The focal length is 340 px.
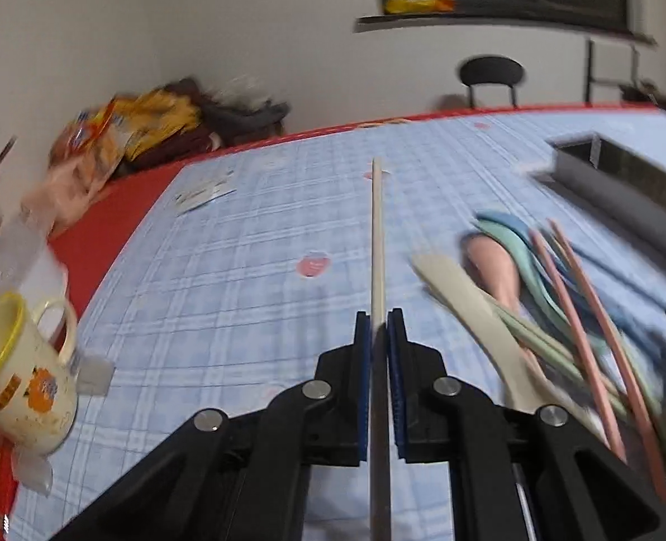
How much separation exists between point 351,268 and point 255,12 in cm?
116.6

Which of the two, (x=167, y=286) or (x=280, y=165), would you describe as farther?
(x=280, y=165)

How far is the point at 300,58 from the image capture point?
1.06 metres

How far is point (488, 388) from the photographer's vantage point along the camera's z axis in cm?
16.3

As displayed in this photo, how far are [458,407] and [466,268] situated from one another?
0.18 m

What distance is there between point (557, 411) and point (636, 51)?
2.00 m

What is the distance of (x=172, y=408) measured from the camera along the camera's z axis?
0.622ft

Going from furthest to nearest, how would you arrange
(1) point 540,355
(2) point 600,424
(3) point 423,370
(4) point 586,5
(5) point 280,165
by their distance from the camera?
(4) point 586,5 → (5) point 280,165 → (1) point 540,355 → (2) point 600,424 → (3) point 423,370

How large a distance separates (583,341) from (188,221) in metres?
0.39

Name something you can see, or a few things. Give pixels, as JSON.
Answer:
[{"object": "yellow-rimmed mug", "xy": [13, 370]}, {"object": "cream chopstick", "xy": [377, 237]}]

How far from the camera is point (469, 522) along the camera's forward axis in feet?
0.14

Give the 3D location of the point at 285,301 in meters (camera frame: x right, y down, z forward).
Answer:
(-0.034, 0.023, 0.248)

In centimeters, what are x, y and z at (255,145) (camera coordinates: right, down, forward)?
(-13.7, -21.0, 55.4)

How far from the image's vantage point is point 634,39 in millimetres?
891

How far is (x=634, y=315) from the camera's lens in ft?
0.54

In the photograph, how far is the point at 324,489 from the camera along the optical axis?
141 mm

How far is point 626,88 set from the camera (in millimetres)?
887
